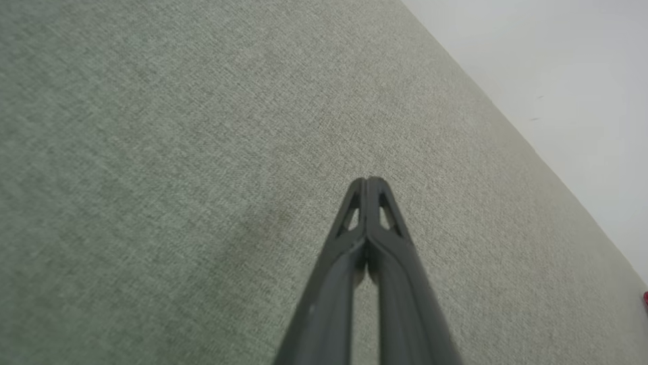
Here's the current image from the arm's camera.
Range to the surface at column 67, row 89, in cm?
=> Roughly 11.8 centimeters from the viewpoint.
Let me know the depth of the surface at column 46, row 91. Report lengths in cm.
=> Roughly 11.5 centimeters from the viewpoint.
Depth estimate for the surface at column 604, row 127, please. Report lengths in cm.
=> 53.5 centimeters, roughly.
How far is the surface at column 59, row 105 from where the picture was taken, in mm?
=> The surface at column 59, row 105 sits about 115 millimeters away.
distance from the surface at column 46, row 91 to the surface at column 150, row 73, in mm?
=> It comes to 34 millimeters.
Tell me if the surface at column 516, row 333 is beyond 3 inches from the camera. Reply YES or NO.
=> YES
